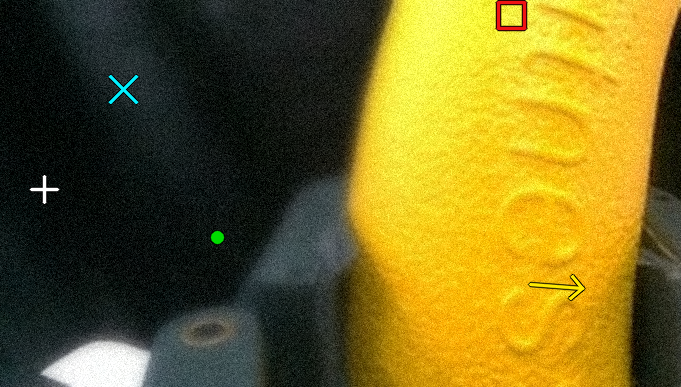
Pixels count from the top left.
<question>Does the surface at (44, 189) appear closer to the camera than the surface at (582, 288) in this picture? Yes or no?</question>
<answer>No.</answer>
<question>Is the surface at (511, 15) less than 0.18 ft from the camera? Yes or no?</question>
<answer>No.</answer>
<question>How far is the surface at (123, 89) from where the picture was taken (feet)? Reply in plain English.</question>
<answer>The depth is 4.1 ft.</answer>
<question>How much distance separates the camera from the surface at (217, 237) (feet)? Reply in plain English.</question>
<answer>About 4.6 ft.</answer>
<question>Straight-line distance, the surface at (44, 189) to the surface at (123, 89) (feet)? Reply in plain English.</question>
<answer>1.0 ft or so.</answer>
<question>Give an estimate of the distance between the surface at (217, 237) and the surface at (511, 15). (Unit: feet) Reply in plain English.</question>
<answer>They're about 4.4 ft apart.</answer>
